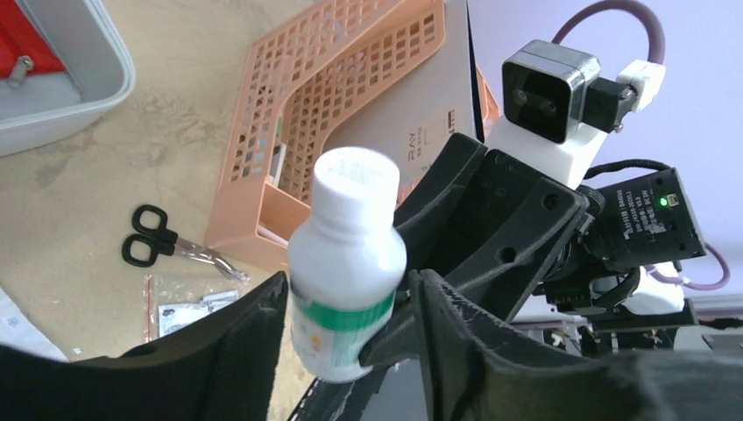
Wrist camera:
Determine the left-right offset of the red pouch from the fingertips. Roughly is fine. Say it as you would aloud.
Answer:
left by two hundred seventy-five millimetres
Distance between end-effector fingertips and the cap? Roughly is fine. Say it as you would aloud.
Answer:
forty-six millimetres
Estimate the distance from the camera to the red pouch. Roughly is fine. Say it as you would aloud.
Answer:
two hundred ninety-nine millimetres
